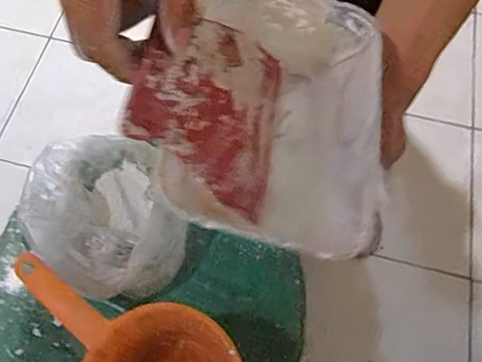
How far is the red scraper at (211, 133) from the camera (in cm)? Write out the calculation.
Edge pixels: (261, 46), (212, 195)
Physical size ≈ 9.1 cm
Apparent size = √((261 − 212)² + (195 − 46)²) = 157 px
Focal length ≈ 460 px
Depth = focal length × physical size ÷ apparent size = 460 × 9.1 ÷ 157 = 26.7 cm
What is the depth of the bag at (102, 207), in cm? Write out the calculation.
Edge pixels: (19, 222), (187, 222)
Physical size ≈ 19.5 cm
Apparent size = 187 − 19 = 168 px
Depth = focal length × physical size ÷ apparent size = 460 × 19.5 ÷ 168 = 53.4 cm
